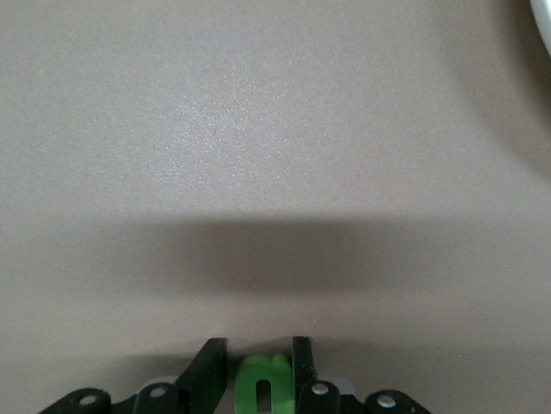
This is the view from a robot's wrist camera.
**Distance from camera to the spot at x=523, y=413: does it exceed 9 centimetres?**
Yes

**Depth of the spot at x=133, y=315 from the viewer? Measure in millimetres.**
153

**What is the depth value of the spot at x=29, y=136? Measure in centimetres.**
15

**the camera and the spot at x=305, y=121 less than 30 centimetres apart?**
Yes

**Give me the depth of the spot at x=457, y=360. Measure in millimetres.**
160

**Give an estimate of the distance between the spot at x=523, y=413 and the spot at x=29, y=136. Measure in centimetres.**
24

